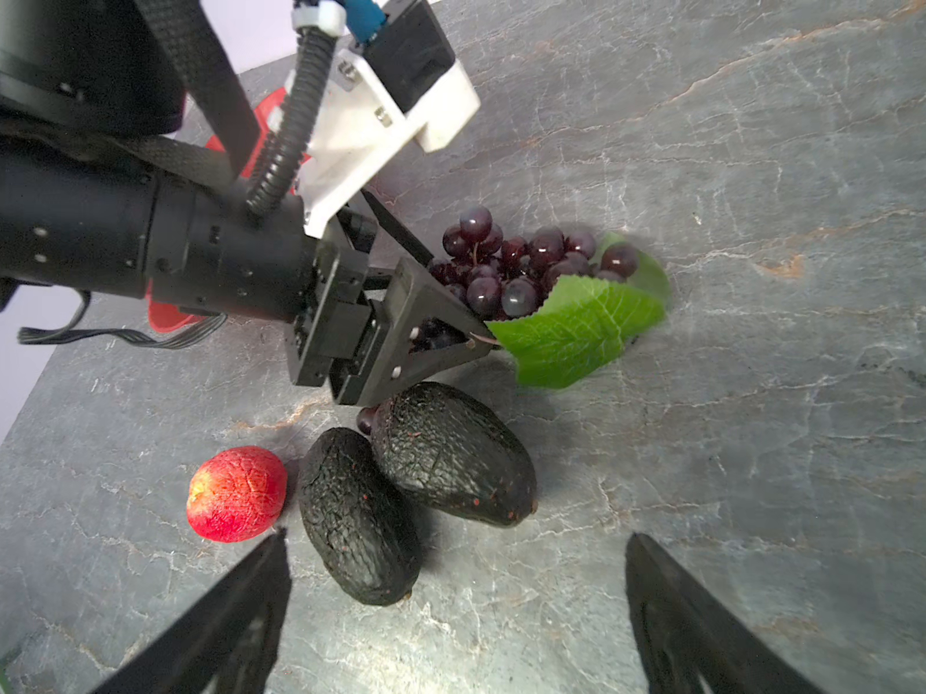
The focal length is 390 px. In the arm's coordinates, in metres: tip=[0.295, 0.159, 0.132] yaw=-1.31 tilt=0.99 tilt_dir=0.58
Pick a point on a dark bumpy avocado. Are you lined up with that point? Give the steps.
Dark bumpy avocado: at (359, 521)
Where the gripper would land if lowered vertically: (556, 545)
Offset right in the picture: about -0.086 m
Offset up in the picture: about 0.011 m
Picture right, in the arm's axes = (cos(yaw), sin(yaw)) = (cos(-1.31), sin(-1.31)) = (0.258, -0.966)
Picture up, in the arm's axes = (-sin(yaw), cos(yaw)) = (0.966, 0.258)
Move = offset right * picture right + offset up * picture up = -0.086 * (0.258, -0.966) + 0.011 * (0.966, 0.258) = (-0.012, 0.086) m
Target = tip + move = (0.295, 0.159) + (-0.012, 0.086) = (0.283, 0.245) m
Length of the move = sqrt((-0.012)^2 + 0.086^2) = 0.087 m
Lined up (within 0.02 m)? 0.087 >= 0.02, so no
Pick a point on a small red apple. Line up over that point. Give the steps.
Small red apple: at (239, 485)
Where the gripper would land if lowered vertically: (556, 545)
Offset right in the picture: about -0.182 m
Offset up in the picture: about 0.032 m
Picture right, in the arm's axes = (cos(yaw), sin(yaw)) = (cos(-1.31), sin(-1.31)) = (0.258, -0.966)
Picture up, in the arm's axes = (-sin(yaw), cos(yaw)) = (0.966, 0.258)
Move = offset right * picture right + offset up * picture up = -0.182 * (0.258, -0.966) + 0.032 * (0.966, 0.258) = (-0.016, 0.184) m
Target = tip + move = (0.295, 0.159) + (-0.016, 0.184) = (0.279, 0.343) m
Length of the move = sqrt((-0.016)^2 + 0.184^2) = 0.185 m
Lined up before the move (within 0.02 m)? 0.185 >= 0.02, so no
